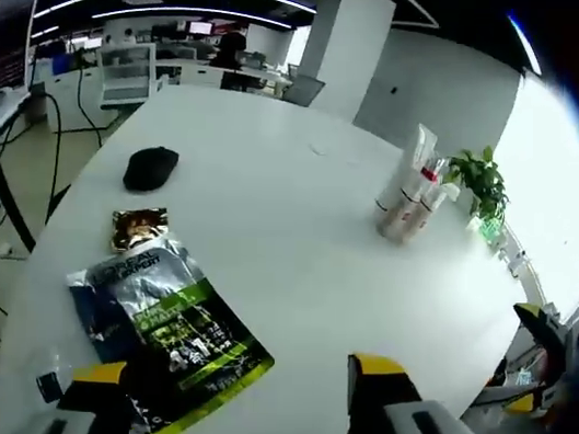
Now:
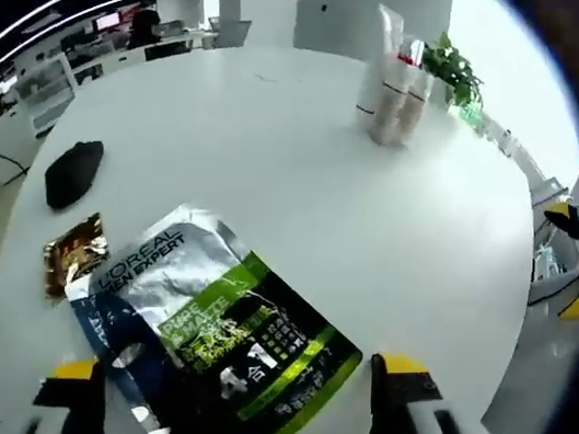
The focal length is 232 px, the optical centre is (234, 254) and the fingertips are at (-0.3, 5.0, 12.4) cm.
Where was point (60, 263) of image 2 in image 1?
[128, 230]
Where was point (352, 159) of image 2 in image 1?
[356, 242]
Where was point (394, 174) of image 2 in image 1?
[388, 268]
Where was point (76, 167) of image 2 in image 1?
[154, 164]
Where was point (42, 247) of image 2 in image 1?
[111, 211]
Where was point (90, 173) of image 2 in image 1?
[164, 174]
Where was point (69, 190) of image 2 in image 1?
[145, 180]
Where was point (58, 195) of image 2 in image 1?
[136, 179]
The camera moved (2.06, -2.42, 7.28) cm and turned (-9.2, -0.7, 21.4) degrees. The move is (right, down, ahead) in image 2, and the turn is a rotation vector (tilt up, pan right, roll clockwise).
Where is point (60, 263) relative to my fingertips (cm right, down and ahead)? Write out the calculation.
Same point in image 1: (128, 230)
Lens distortion: too large to triangulate
Estimated depth ≈ 14.7 cm
Right of the camera ≈ -14.0 cm
Down from the camera ≈ 0.7 cm
Offset = (right, down, depth) − fingertips = (-14.0, 0.7, 14.7) − (-0.3, 5.0, 12.4) = (-13.7, -4.3, 2.3) cm
If I closed now, would that point be between the fingertips? no
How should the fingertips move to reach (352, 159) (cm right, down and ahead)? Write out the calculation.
Same point in image 1: (356, 242)
Lens distortion: too large to triangulate
Estimated depth ≈ 21.0 cm
Right of the camera ≈ 12.7 cm
Down from the camera ≈ -10.2 cm
Offset = (right, down, depth) − fingertips = (12.7, -10.2, 21.0) − (-0.3, 5.0, 12.4) = (13.0, -15.2, 8.6) cm
If I closed now, would that point be between the fingertips? no
